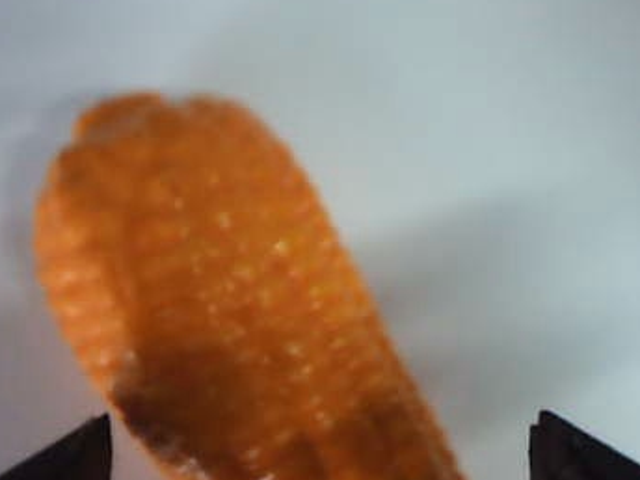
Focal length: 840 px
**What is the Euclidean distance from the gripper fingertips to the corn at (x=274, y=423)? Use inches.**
Something like 0.3 in.

